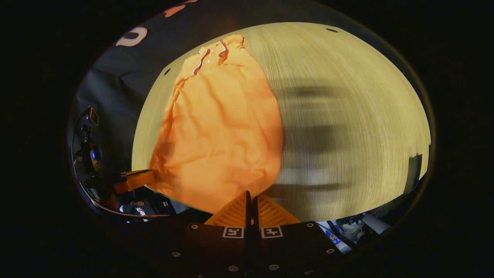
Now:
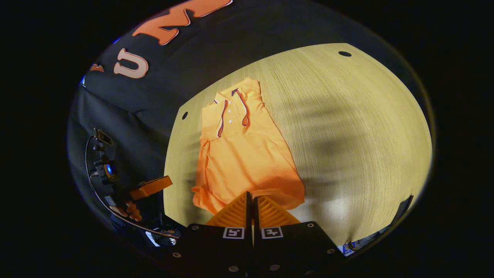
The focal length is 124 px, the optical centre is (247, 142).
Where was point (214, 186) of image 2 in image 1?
[178, 117]
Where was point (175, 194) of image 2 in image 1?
[142, 144]
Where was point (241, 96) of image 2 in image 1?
[224, 44]
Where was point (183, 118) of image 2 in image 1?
[164, 74]
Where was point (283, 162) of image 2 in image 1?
[253, 80]
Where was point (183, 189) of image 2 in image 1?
[150, 134]
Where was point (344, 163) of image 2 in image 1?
[322, 83]
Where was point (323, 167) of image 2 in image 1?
[299, 84]
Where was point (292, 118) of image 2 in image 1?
[268, 53]
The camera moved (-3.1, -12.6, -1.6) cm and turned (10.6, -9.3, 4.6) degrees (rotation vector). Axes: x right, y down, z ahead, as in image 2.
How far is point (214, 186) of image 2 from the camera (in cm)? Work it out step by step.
Same point in image 1: (178, 117)
Lens distortion: too large to triangulate
Depth ≈ 27.6 cm
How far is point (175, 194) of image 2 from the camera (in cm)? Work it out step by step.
Same point in image 1: (142, 144)
Lens distortion: too large to triangulate
Depth ≈ 37.4 cm
